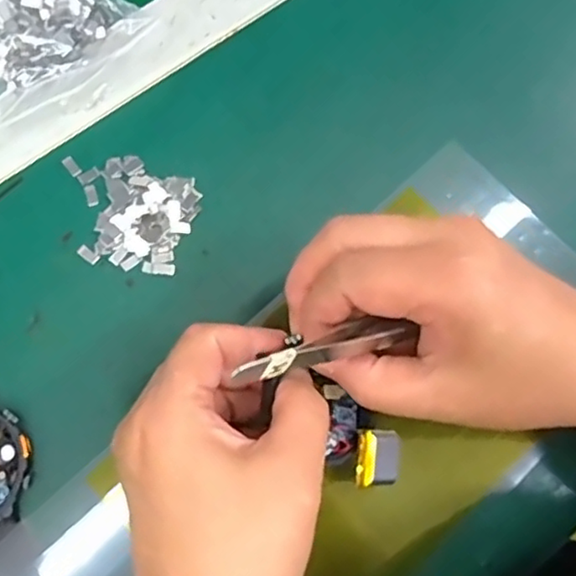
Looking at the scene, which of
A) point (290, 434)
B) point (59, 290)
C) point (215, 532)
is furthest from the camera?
point (59, 290)

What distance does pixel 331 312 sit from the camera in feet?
0.77

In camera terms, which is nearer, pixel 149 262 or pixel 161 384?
pixel 161 384

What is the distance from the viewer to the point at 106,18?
0.32m

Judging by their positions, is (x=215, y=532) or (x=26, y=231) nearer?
(x=215, y=532)

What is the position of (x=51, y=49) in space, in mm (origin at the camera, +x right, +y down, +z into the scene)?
(-117, -119, 309)

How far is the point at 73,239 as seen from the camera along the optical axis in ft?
0.98

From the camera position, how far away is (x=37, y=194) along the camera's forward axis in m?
0.30

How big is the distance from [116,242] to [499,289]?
0.553 ft

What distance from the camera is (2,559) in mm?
258

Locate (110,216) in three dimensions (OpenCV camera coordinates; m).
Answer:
(-0.085, -0.034, 0.301)

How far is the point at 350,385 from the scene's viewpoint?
24.5 centimetres

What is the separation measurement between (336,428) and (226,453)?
0.07m

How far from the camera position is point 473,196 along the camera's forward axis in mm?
334

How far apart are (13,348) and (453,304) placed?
0.19 m

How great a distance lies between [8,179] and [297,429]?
0.608 feet

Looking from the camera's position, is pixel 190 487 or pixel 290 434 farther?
pixel 290 434

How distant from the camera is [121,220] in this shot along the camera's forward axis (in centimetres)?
29.8

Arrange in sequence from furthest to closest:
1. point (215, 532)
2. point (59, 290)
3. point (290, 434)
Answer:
point (59, 290)
point (290, 434)
point (215, 532)

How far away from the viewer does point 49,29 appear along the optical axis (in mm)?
309

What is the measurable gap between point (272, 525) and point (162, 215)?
15.5 centimetres

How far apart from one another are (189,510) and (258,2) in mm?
266

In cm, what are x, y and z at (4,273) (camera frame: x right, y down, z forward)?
(-13.2, -0.7, 28.9)
